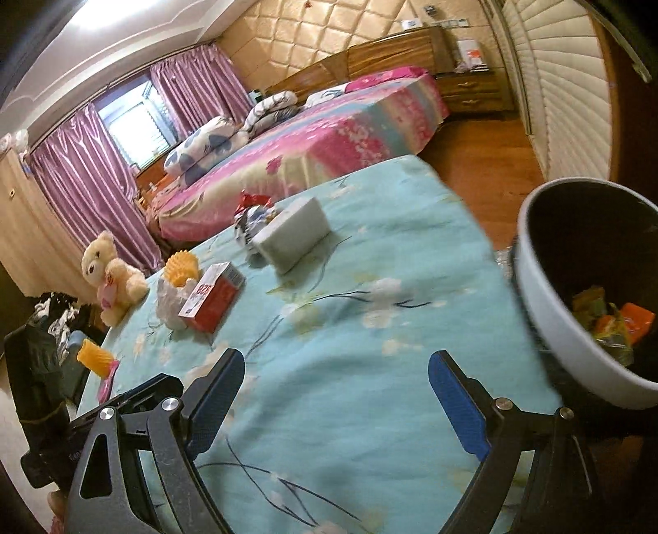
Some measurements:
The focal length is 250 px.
Where along the depth axis is the trash bin at 547,312, counting from the camera?
9.3 cm
Which is the far one, pixel 302,292 or pixel 502,226?
pixel 502,226
So is pixel 193,88 further from the camera than 80 cm, would you say?
yes
Which object has the greater depth, pixel 218,150 or pixel 465,174?
pixel 218,150
Depth to pixel 217,127, please.
134.0 cm
What's the range from the camera to pixel 392,367?
14.6 cm
Distance from the trash bin at 547,312 to pixel 502,226?
86.0 cm
